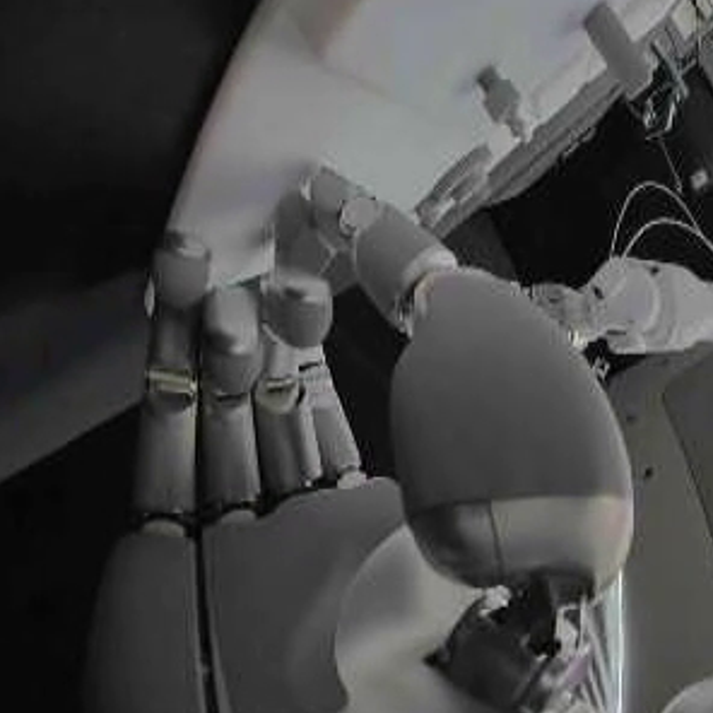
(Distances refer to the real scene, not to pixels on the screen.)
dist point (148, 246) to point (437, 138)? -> My estimate is 14.9 centimeters.
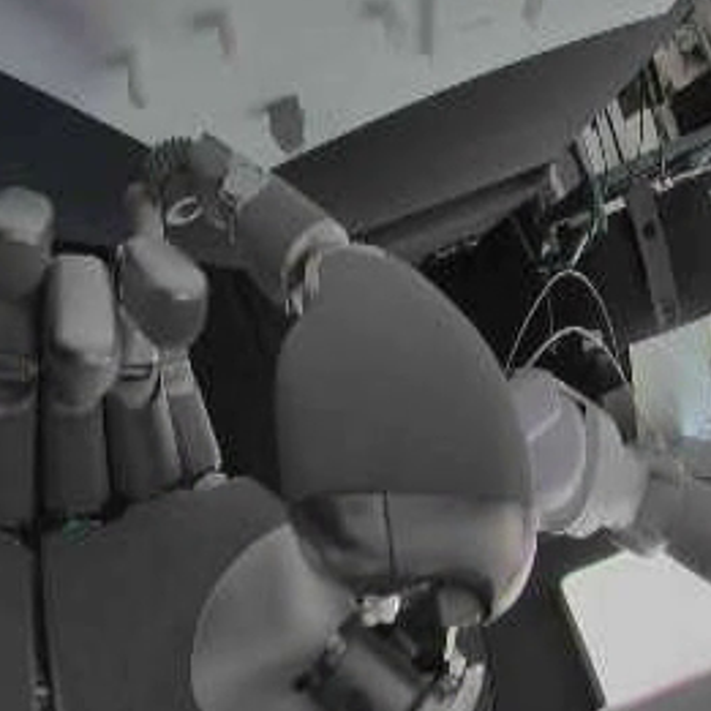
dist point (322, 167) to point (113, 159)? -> My estimate is 19.0 centimeters.
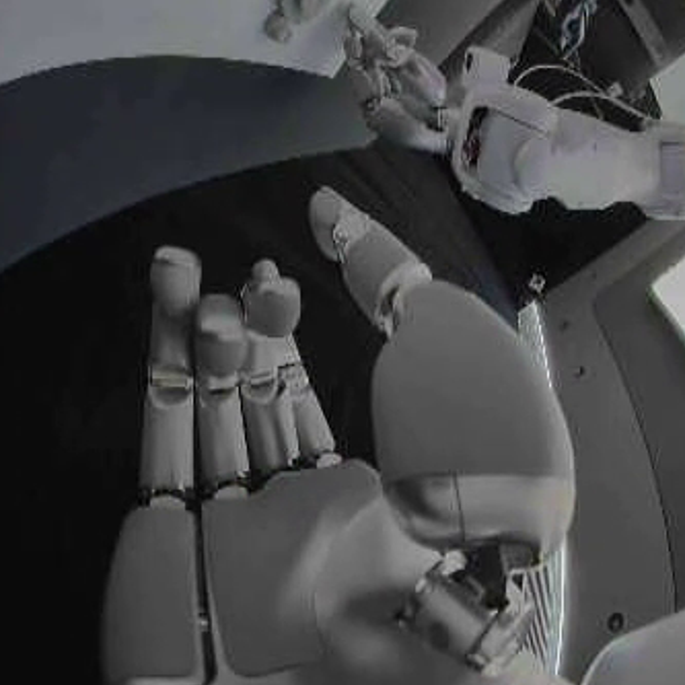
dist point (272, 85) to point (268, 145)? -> My estimate is 11.4 centimeters.
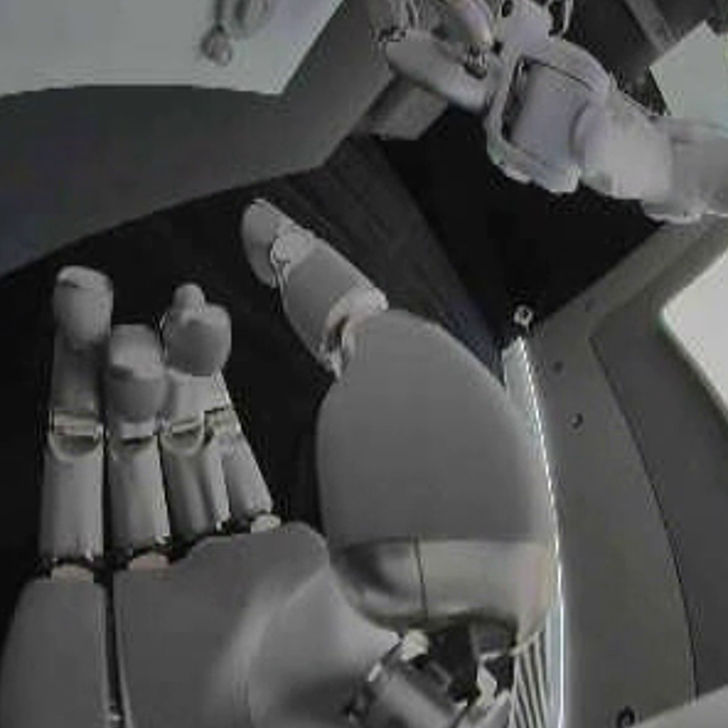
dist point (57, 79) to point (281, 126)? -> My estimate is 38.0 centimeters.
